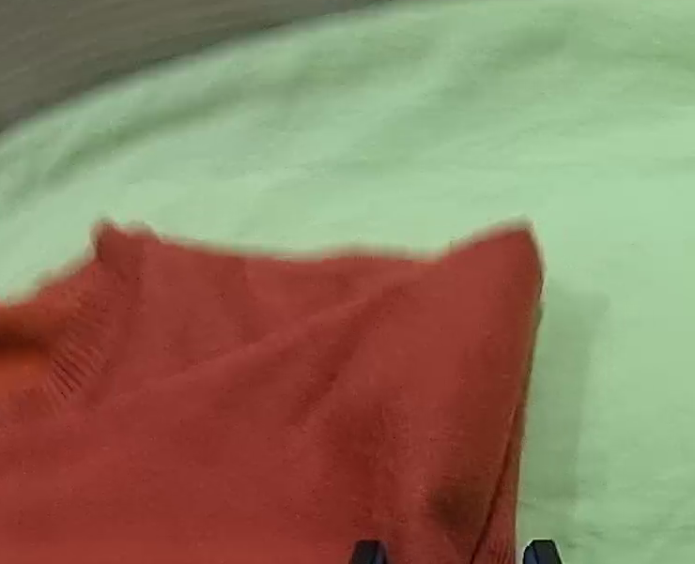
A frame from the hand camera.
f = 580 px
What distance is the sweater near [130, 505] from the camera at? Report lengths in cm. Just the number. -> 13.1
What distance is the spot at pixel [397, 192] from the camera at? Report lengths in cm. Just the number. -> 18.7
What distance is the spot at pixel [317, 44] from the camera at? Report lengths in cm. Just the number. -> 24.4
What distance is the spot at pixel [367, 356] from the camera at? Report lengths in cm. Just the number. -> 14.1
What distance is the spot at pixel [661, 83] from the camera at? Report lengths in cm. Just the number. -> 18.2
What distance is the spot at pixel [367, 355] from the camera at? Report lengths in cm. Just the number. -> 14.1
